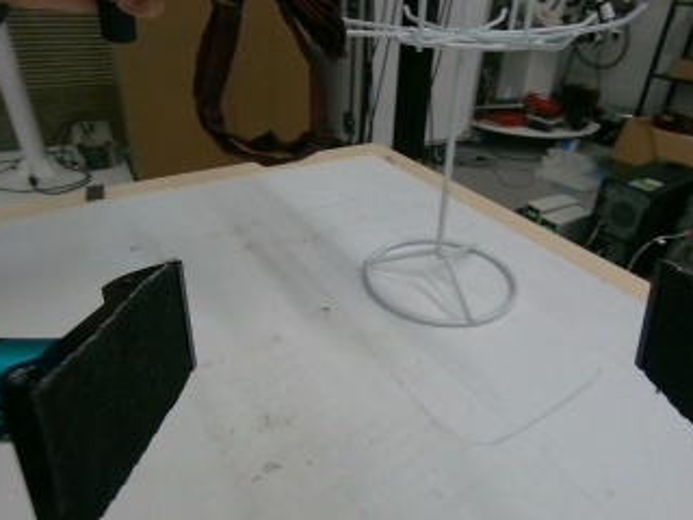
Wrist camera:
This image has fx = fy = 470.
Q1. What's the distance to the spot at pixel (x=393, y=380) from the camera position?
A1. 321mm

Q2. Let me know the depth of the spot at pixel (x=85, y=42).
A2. 2755mm

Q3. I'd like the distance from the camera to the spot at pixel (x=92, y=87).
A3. 2861mm

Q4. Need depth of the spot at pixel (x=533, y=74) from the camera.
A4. 2816mm

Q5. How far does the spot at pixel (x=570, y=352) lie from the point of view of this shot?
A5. 348mm

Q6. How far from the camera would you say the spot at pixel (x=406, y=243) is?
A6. 478mm

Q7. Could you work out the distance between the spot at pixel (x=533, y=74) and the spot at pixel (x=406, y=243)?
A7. 2805mm

